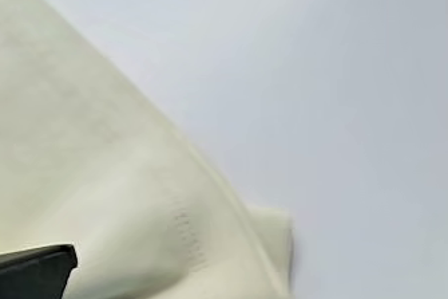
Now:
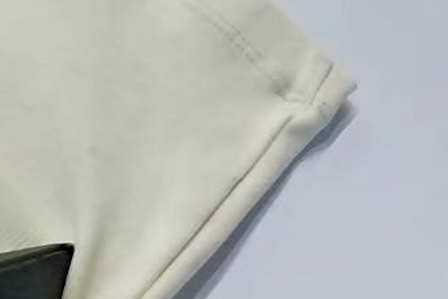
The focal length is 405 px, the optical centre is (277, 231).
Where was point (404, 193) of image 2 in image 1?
out of view
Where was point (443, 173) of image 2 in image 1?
out of view
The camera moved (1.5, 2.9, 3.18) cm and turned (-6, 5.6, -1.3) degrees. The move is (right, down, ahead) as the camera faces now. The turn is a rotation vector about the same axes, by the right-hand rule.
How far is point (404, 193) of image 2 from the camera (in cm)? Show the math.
In image 1: out of view, so can't triangulate
Estimated depth ~ 14.4 cm
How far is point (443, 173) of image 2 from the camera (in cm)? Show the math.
In image 1: out of view, so can't triangulate
Estimated depth ~ 15.4 cm
